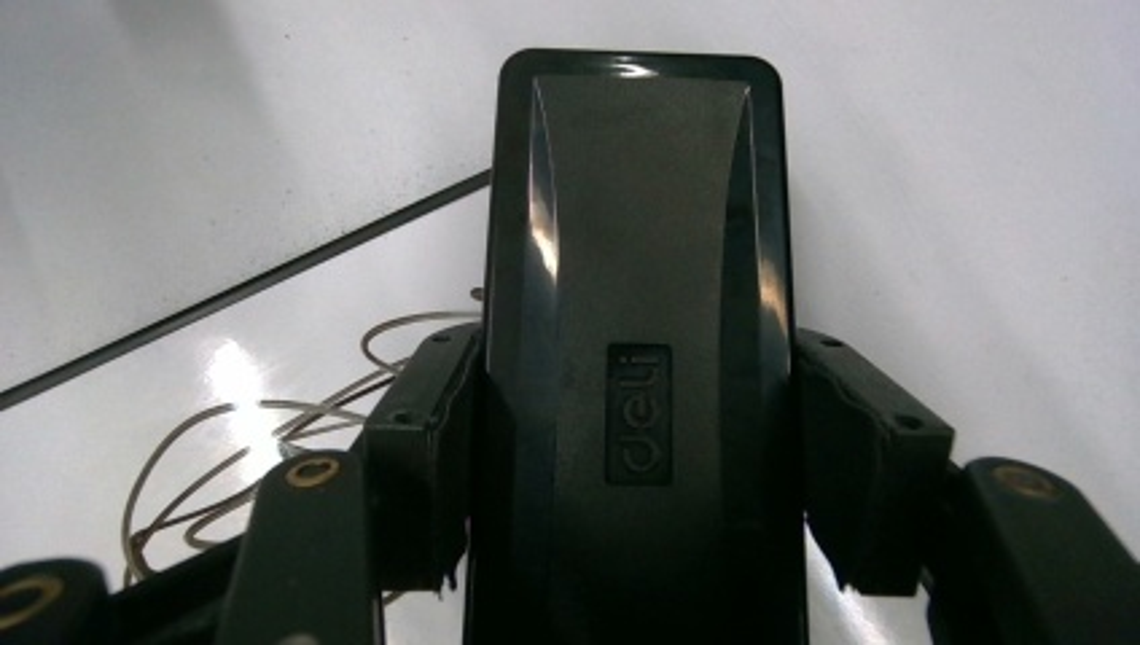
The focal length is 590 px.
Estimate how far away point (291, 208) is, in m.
0.128
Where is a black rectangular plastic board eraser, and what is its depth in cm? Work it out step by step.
Location: (638, 506)
Edge pixels: (487, 348), (789, 348)
Span in the image = 789 − 487 = 302 px
Real span ≈ 4.1 cm
Depth = focal length × real span ÷ span in the image = 590 × 4.1 ÷ 302 = 8.0 cm
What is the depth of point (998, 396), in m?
0.129
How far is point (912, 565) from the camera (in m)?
0.064
